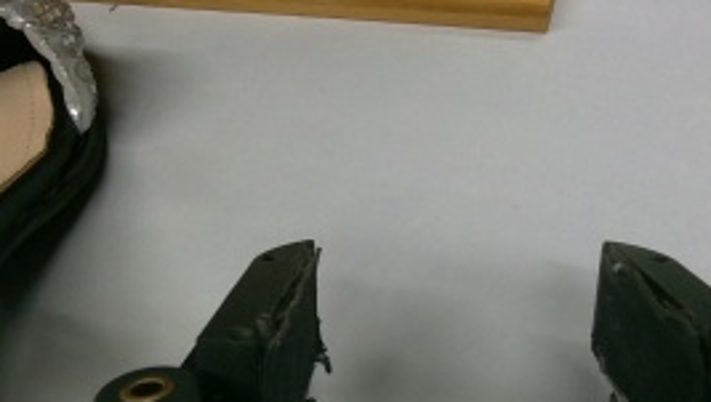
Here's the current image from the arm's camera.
Prompt: Is the distance from the camera to the spot at column 267, row 134 greater than the distance to the spot at column 235, row 3? Write 1 for yes and 0 for no.
Response: 0

Prompt: I need to know: is the spot at column 342, row 384 nearer the camera than the spot at column 605, row 307 is? Write 1 for yes and 0 for no.
Response: 0

Prompt: does the camera sit more than 60mm from the spot at column 78, row 334
Write 1 for yes and 0 for no.
Response: 1

